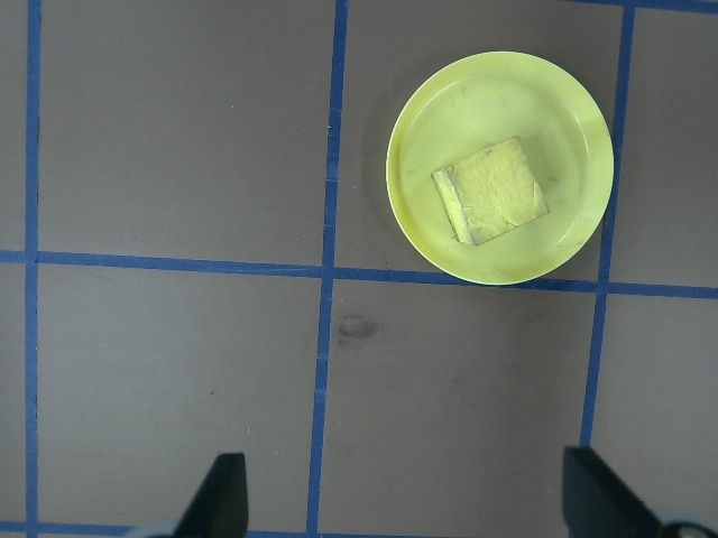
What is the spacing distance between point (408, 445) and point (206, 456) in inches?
6.99

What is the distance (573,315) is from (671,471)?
0.580 feet

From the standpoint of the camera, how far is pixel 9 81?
1.358 feet

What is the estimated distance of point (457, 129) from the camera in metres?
0.431

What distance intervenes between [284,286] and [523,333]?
0.212 m

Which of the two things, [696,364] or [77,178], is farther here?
[696,364]

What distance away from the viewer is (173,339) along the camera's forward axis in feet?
1.448

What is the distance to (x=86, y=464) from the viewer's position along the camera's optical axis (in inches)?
17.72

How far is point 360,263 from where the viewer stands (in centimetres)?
44.1

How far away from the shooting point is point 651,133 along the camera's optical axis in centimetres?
44.1

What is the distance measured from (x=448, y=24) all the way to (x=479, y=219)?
0.559 ft

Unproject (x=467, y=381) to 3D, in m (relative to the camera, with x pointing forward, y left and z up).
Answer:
(0.456, -0.091, -0.100)

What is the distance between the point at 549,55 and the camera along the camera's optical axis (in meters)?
0.430

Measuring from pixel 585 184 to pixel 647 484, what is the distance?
0.283 metres

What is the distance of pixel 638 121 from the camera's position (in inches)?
17.28

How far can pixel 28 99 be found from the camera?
16.38 inches

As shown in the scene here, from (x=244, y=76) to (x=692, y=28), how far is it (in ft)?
1.236

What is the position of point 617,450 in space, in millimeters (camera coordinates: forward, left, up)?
(470, -231, -165)

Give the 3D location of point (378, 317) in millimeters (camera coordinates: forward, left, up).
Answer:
(447, -13, -43)
